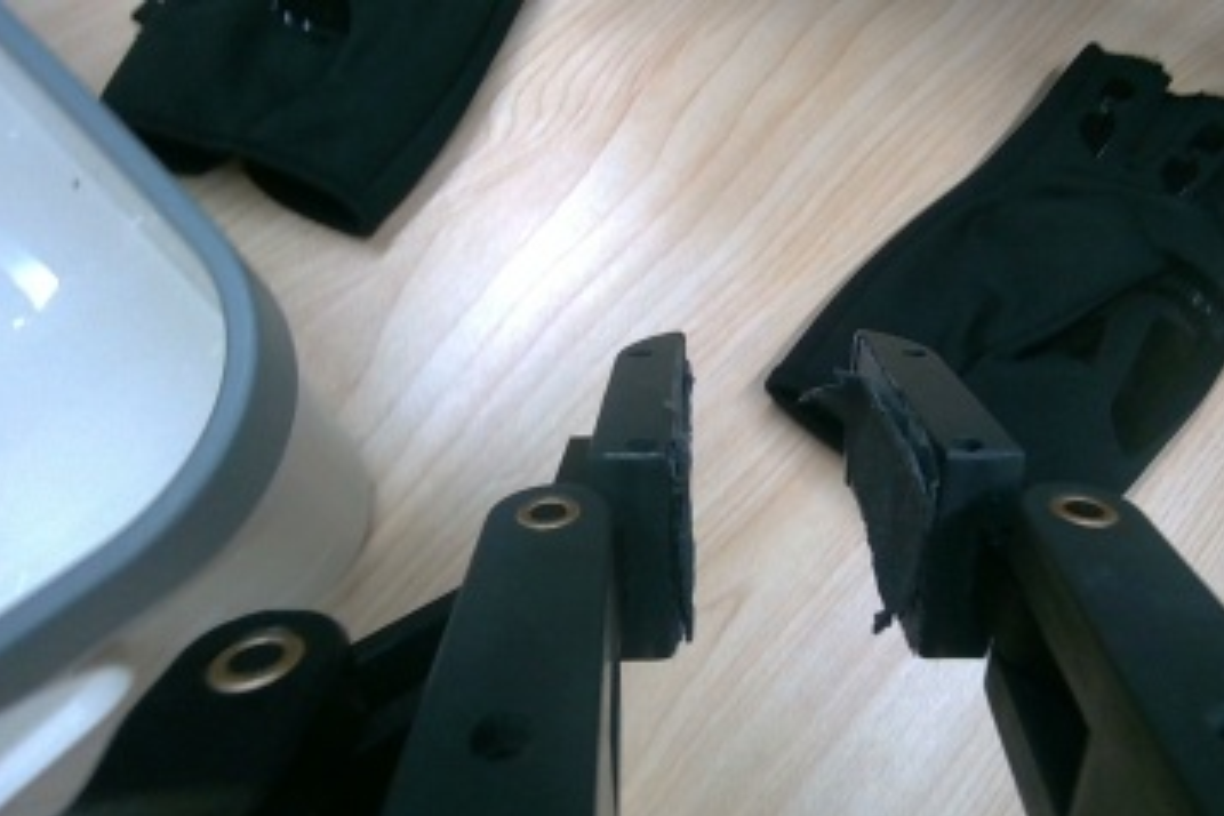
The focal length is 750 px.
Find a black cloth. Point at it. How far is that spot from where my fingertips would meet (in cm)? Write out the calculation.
Where the fingertips would meet: at (786, 425), depth ≈ 11.2 cm
Black cloth: at (1081, 276), depth ≈ 22.1 cm
Ahead = object depth - fingertip depth = 22.1 - 11.2 = 10.9 cm
Right of the fingertips ≈ 9.8 cm
Down from the fingertips ≈ -4.3 cm
Distance = √(ahead² + right² + down²) = √(10.9² + 9.8² + (-4.3)²) = 15.3 cm
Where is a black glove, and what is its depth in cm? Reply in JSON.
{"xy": [310, 87], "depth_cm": 21.0}
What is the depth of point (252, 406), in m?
0.105
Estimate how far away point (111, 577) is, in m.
0.095
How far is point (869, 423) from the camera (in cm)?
10.3
